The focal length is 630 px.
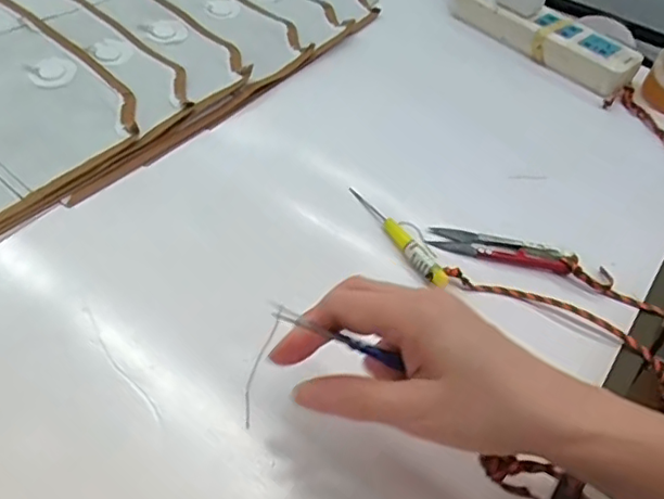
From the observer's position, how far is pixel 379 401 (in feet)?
0.89

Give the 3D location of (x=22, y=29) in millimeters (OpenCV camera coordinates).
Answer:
(-266, -188, 543)

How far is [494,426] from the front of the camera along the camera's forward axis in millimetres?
259

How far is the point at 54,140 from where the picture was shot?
1.531 feet

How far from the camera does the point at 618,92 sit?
579 millimetres

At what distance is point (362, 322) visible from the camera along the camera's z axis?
0.935 feet

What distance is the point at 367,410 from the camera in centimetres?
27.3

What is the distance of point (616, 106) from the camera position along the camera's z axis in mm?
574

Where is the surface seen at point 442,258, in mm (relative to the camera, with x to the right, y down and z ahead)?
(76, 6, 440)

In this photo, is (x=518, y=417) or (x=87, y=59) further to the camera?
(x=87, y=59)

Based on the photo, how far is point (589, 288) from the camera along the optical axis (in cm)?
42.1

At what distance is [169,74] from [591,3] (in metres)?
0.54

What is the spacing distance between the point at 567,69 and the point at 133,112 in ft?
1.31

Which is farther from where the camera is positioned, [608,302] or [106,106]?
[106,106]

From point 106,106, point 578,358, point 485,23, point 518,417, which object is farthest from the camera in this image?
point 485,23

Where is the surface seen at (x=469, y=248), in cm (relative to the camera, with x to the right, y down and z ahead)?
(9.5, 0.0, 43.7)

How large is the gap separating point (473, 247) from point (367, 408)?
0.20 metres

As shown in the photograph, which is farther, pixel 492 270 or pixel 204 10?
pixel 204 10

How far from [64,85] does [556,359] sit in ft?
1.39

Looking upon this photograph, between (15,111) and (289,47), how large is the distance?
24.4 centimetres

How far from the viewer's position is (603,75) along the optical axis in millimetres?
577

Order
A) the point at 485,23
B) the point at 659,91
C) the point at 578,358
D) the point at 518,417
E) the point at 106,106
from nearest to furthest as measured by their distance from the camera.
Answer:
the point at 518,417, the point at 578,358, the point at 106,106, the point at 659,91, the point at 485,23

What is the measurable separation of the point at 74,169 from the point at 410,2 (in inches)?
15.86
